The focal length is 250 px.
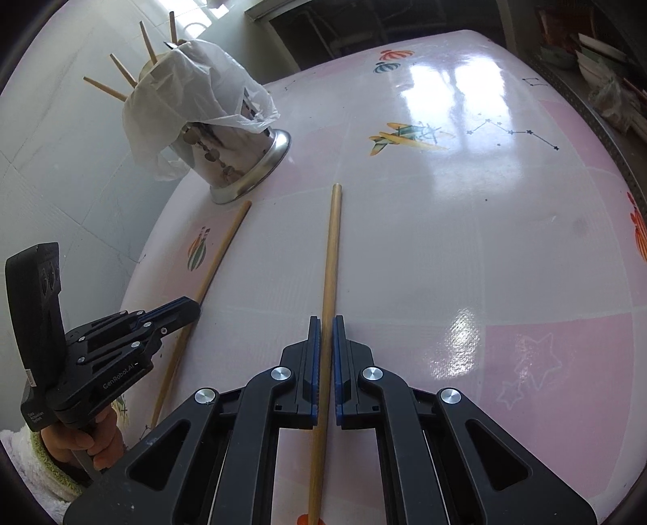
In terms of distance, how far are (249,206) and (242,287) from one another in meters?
0.087

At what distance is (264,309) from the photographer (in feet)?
0.518

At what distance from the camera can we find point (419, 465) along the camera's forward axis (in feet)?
0.138

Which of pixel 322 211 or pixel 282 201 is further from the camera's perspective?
pixel 282 201

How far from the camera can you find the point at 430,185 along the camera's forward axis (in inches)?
5.74

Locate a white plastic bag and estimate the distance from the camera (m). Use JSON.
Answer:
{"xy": [194, 100], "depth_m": 0.144}

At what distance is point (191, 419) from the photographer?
53 millimetres

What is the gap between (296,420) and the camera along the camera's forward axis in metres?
0.066

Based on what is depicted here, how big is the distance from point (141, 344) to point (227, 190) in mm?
180

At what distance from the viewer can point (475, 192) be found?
12.8 cm

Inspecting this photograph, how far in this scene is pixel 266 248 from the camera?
18.4 cm

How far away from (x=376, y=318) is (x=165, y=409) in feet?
0.654

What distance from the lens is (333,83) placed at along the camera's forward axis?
304 mm

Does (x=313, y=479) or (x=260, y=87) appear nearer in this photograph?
(x=313, y=479)

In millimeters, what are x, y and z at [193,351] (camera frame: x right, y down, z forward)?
(-110, 69, 170)

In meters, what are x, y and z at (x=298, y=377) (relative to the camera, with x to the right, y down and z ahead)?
(-0.011, 0.039, 0.081)

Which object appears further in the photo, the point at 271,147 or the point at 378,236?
the point at 271,147

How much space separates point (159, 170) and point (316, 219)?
0.183 metres
